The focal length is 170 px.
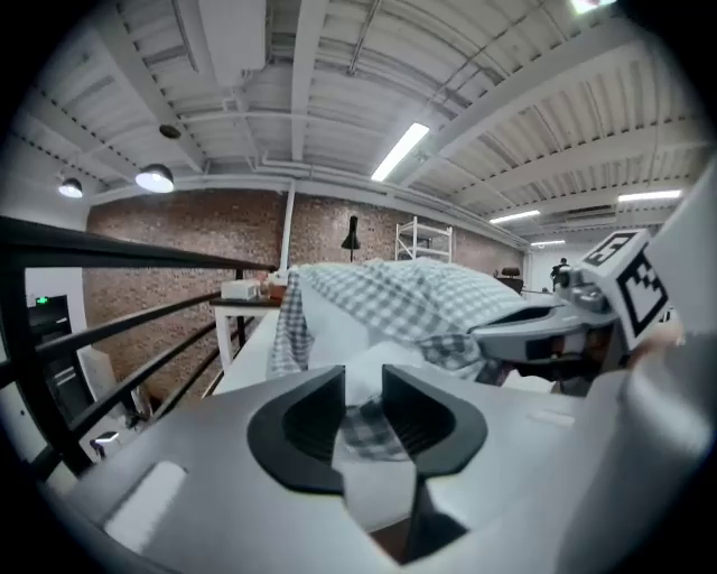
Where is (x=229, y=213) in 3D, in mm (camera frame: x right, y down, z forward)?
(-2344, -1208, 2370)

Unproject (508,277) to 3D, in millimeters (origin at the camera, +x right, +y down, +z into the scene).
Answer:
(3026, -115, 2940)

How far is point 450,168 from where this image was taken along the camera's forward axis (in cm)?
252.6

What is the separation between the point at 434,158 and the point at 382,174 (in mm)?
773

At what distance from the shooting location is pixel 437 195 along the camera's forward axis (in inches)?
141.09

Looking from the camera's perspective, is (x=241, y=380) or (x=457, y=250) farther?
(x=457, y=250)

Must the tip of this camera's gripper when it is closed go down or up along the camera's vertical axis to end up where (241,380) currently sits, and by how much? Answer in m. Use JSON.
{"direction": "down", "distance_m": 0.087}

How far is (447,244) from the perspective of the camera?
371.8 cm

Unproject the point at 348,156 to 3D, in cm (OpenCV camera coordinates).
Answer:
(-25.7, -216.0, 249.4)

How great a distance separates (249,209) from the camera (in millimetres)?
2489

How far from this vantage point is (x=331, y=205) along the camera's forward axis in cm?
295.7

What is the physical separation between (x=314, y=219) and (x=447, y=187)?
2873 mm

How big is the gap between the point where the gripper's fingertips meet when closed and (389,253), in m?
3.38

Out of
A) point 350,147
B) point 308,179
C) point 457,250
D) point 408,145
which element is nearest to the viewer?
point 408,145

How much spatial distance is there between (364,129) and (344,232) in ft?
5.73

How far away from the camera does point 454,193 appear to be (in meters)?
3.36

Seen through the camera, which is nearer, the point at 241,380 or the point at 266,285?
the point at 241,380

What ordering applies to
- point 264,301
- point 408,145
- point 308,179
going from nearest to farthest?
point 264,301, point 408,145, point 308,179

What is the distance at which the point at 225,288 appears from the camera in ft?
2.32

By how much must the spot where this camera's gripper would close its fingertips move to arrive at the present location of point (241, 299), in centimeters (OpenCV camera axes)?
(-60.9, 3.0, 61.4)

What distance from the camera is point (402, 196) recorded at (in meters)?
3.26

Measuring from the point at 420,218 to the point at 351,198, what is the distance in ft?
5.38

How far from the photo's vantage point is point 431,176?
2870mm

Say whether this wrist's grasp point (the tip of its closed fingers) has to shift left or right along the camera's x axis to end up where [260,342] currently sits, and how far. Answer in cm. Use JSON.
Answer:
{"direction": "left", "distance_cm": 23.1}

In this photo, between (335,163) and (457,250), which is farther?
(457,250)

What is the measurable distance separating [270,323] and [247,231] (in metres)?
2.87

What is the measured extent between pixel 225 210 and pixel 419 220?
3.88m
